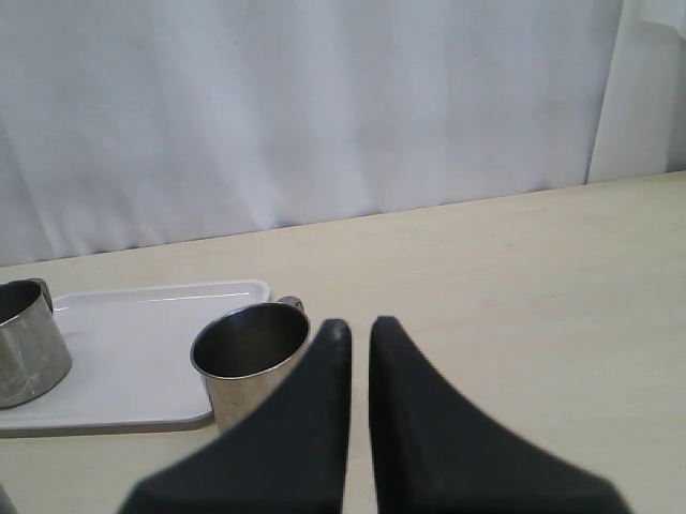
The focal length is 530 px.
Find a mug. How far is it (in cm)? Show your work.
Pixel: (34, 353)
Edges: (35, 278), (35, 397)
Span in the image = 397 - 278 = 119 px
True span ≈ 10.5 cm
Distance = focal length × true span / span in the image = 530 × 10.5 / 119 = 46.8 cm
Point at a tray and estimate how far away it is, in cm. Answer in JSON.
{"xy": [132, 380], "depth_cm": 47.1}
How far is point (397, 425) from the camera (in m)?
0.07
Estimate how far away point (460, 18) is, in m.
0.61
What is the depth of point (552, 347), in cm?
43.6
